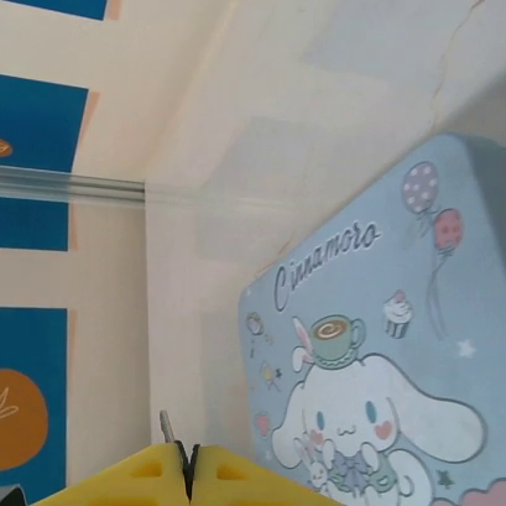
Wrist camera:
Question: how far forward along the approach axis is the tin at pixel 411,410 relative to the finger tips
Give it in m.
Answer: 0.060 m

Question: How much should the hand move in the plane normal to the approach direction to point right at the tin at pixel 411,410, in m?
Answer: Right by 0.074 m, down by 0.035 m

